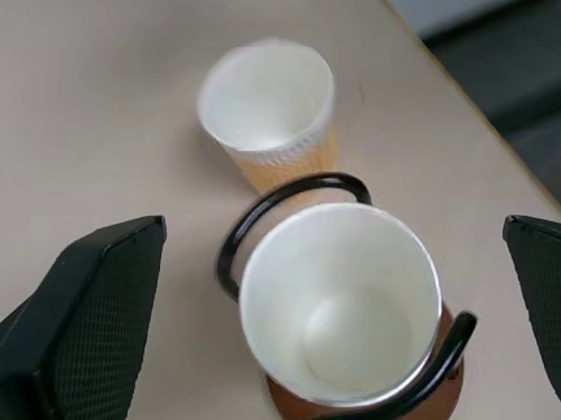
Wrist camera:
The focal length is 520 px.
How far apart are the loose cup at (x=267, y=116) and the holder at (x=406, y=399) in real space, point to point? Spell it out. twenty centimetres
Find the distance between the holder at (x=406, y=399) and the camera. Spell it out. seventeen centimetres
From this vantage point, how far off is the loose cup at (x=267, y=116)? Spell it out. thirty-two centimetres
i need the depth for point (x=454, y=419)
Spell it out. twenty-six centimetres
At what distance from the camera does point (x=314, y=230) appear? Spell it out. twenty-three centimetres
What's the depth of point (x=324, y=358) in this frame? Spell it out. twenty-six centimetres
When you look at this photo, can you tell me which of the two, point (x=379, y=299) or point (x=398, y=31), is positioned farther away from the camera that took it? point (x=398, y=31)
